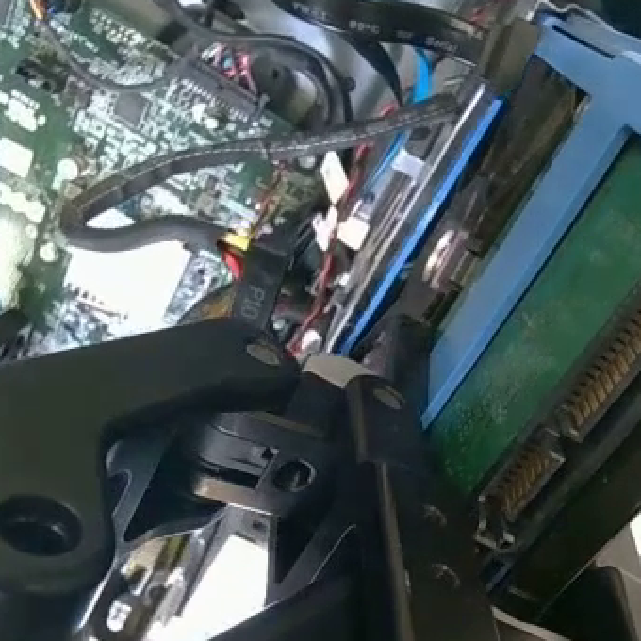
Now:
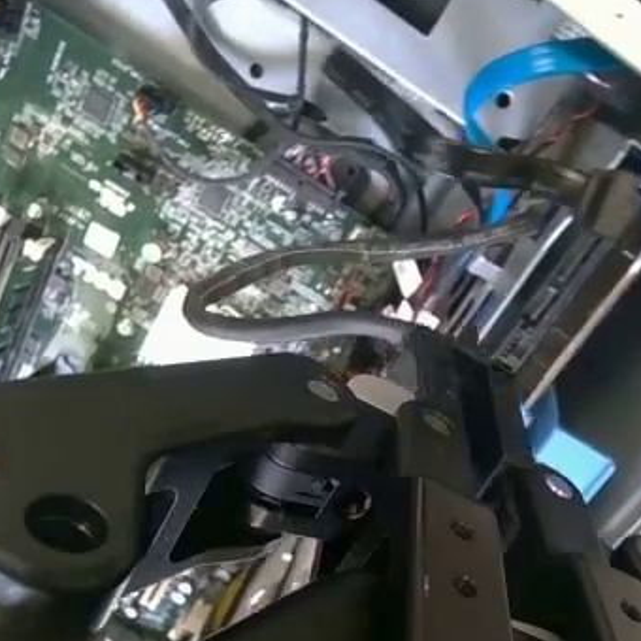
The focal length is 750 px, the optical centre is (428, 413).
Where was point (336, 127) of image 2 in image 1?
[255, 25]
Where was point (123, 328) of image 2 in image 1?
[46, 254]
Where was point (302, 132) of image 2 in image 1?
[217, 29]
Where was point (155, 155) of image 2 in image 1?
[63, 61]
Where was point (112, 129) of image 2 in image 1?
[13, 32]
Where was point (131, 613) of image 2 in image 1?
hidden
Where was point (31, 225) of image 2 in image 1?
out of view
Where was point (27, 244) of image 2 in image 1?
out of view
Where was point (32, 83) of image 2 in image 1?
out of view
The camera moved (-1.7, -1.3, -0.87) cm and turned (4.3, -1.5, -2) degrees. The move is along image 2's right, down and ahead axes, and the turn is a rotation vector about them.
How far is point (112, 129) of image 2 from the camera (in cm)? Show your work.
Match in image 1: (13, 32)
Lens distortion: too large to triangulate
Estimated depth ≈ 31.5 cm
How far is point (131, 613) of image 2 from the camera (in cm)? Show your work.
Match in image 1: hidden, so can't triangulate
Estimated depth ≈ 42.1 cm
